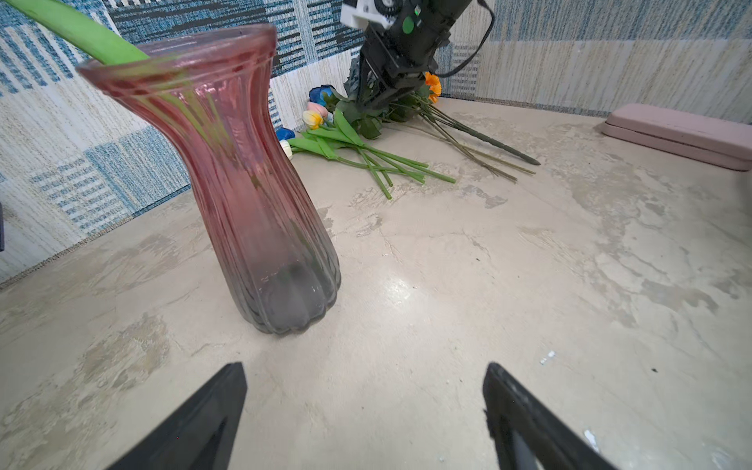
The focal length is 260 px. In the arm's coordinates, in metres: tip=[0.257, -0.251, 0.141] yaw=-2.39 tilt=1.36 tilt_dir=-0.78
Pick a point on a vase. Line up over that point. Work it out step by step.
Vase: at (197, 89)
Spot straight below the gripper: (388, 468)
Error right in the picture ≈ -0.063 m
Error up in the picture ≈ 0.092 m
Picture right, in the arm's axes = (cos(yaw), sin(yaw)) = (cos(-2.39), sin(-2.39)) = (-0.731, -0.683)
Picture up, in the arm's axes = (-sin(yaw), cos(yaw)) = (0.683, -0.731)
Move = error right × picture right + error up × picture up = -0.063 × (-0.731, -0.683) + 0.092 × (0.683, -0.731) = (0.109, -0.024) m
New position = tip + move = (0.257, -0.251) + (0.109, -0.024) = (0.366, -0.275) m
Length of the move = √(0.109² + (-0.024)²) = 0.112 m
Already lined up (within 0.02 m)? 0.112 ≥ 0.02, so no
